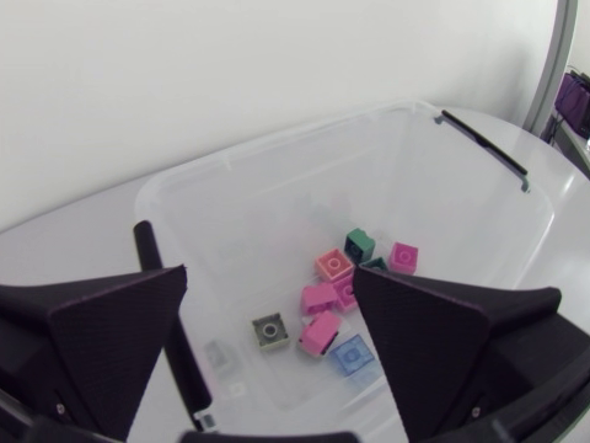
the spot at column 330, row 159 distance from viewpoint ... 23.9 cm.
Euclidean distance the spot at column 55, row 172 to the spot at column 353, row 138 ... 47.5 cm.
the spot at column 100, row 79 ↔ the spot at column 330, row 159 distance ... 34.7 cm.
farther one between the spot at column 199, row 35 and the spot at column 353, row 138 ... The spot at column 199, row 35.
the spot at column 55, row 172 depth value ... 34.4 cm.
